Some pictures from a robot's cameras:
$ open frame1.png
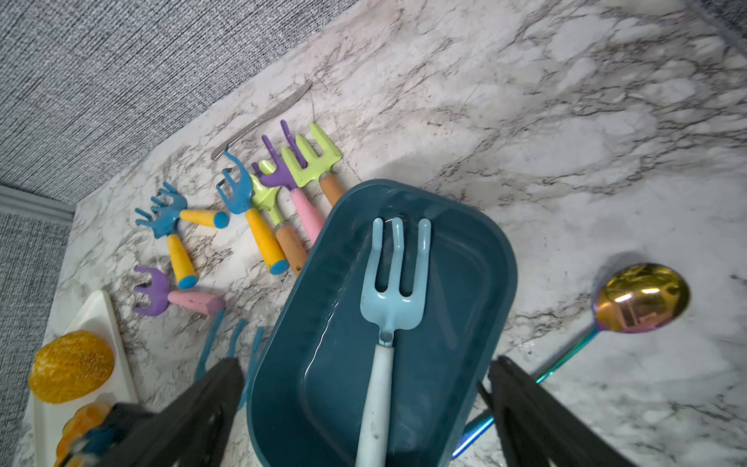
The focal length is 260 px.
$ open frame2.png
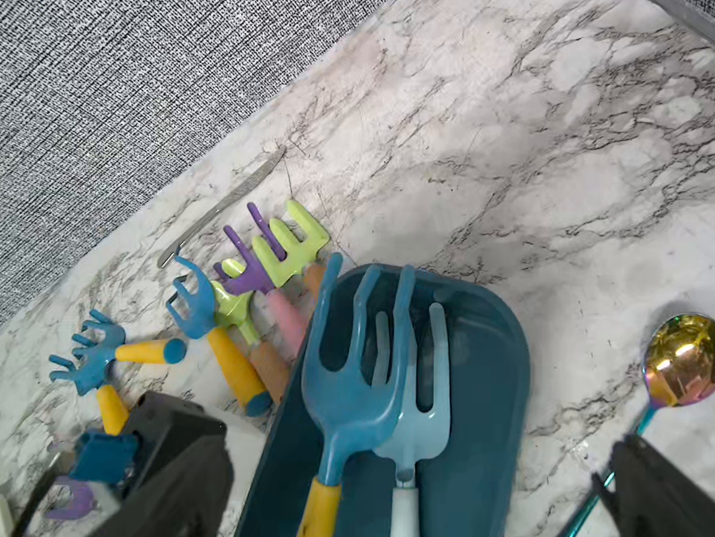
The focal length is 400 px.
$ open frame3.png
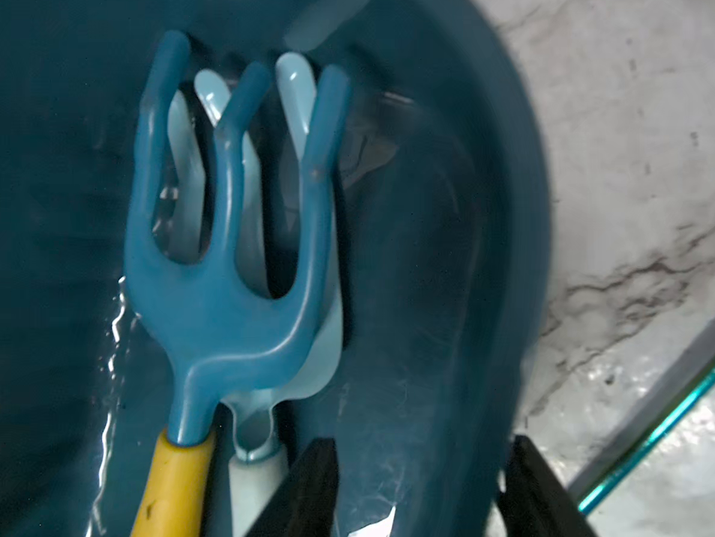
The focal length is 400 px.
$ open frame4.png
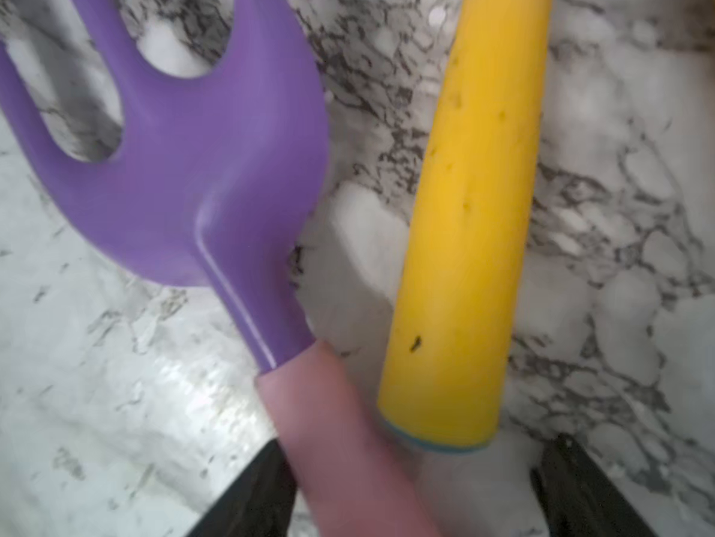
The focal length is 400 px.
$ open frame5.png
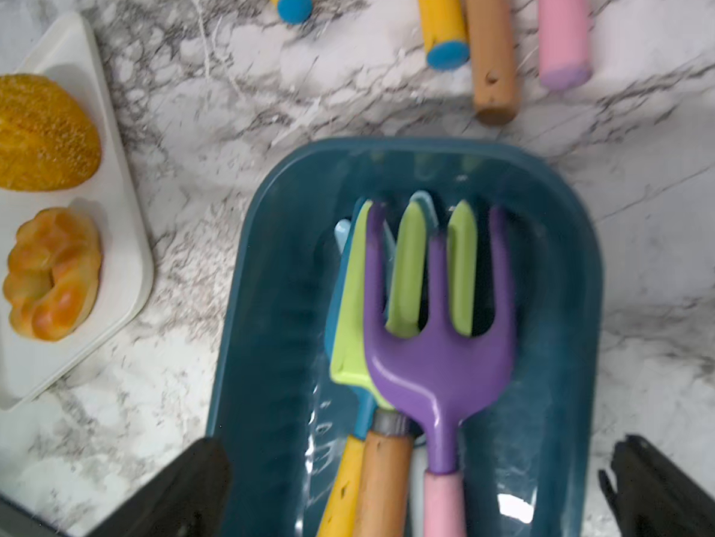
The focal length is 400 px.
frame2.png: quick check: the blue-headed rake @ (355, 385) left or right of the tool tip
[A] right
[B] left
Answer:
[B]
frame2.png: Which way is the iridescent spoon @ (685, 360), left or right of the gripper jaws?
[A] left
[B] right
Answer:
[B]
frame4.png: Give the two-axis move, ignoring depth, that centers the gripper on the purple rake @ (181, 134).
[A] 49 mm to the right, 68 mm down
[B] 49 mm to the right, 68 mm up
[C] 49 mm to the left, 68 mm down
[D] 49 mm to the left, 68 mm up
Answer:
[D]
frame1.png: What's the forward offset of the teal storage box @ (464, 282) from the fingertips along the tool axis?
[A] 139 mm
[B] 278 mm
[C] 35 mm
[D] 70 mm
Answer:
[A]
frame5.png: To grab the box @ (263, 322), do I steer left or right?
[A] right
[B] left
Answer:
[B]
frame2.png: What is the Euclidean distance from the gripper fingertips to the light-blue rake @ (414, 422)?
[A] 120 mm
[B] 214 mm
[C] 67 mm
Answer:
[B]
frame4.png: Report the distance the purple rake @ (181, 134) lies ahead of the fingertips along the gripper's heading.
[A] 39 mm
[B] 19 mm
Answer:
[B]
